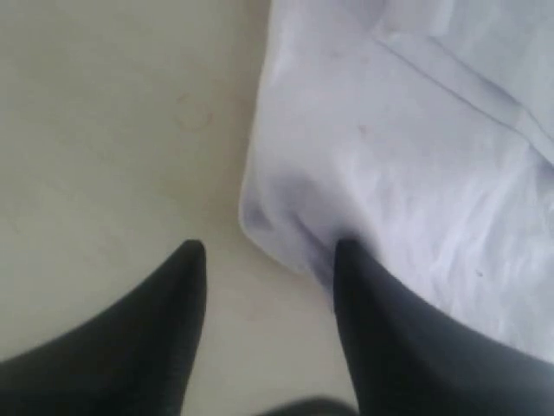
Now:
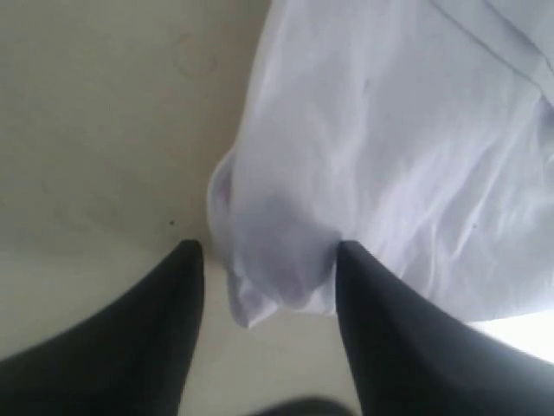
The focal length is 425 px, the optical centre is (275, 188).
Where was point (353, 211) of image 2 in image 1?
hidden
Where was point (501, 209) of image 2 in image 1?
[503, 256]
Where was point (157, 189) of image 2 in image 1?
[160, 228]
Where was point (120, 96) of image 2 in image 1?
[130, 146]
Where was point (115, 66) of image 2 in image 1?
[127, 121]
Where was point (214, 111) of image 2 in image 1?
[212, 159]
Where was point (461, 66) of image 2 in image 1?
[445, 119]
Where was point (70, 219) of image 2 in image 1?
[82, 253]
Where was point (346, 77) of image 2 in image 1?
[333, 129]
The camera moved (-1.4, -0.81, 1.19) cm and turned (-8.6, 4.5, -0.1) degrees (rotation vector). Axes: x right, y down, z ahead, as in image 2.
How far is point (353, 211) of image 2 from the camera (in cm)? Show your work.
Match in image 1: hidden, so can't triangulate
Depth ≈ 14.8 cm
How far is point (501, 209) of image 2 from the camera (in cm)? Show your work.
Match in image 1: (503, 256)
Lens distortion: small
With the camera's turn undone = (503, 256) rotated by (8.6, -4.5, 0.1) degrees = (459, 191)
Shift in x = 459 - 501 = -42 px
Pixels from centre = 459 - 275 = 184 px
Depth = (focal length × move right - pixels from centre × move ahead) / shift = (425 × (-1.4) - 184 × 1.19) / (-42) = (-595 - 218.96) / (-42) = -813.96 / (-42) = 19.4 cm
